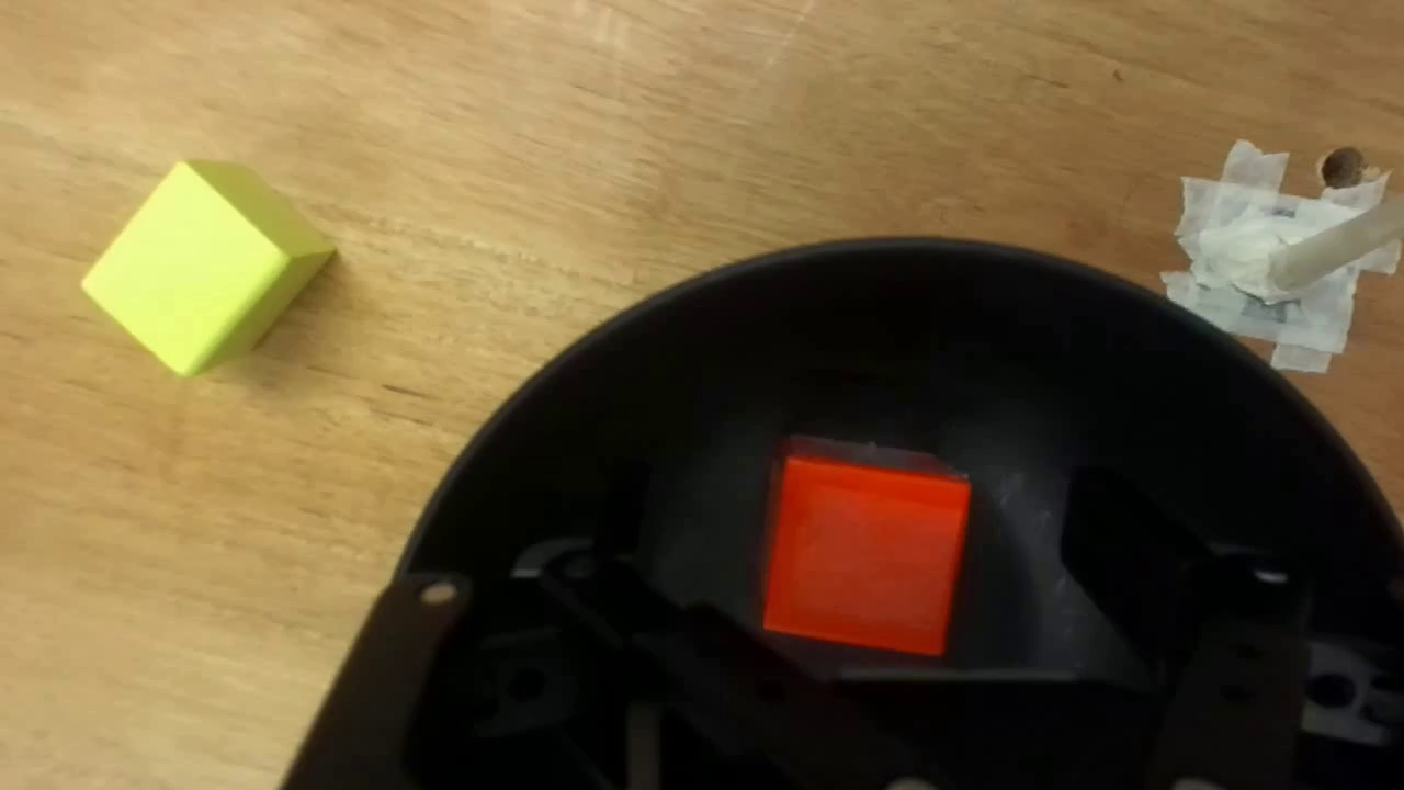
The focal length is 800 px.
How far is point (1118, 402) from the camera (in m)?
0.149
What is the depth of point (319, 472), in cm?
19.3
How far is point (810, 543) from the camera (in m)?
0.160
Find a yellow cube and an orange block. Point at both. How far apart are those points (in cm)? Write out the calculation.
Yellow cube: pixel (216, 254), depth ≈ 15.9 cm
Orange block: pixel (870, 519), depth ≈ 15.9 cm
Offset in the image plane ≈ 13.9 cm
Depth offset = 15.9 - 15.9 = 0.0 cm
Straight-line distance = sqrt(offset in the image plane^2 + depth offset^2) = sqrt(13.9^2 + 0.0^2) = 13.9 cm
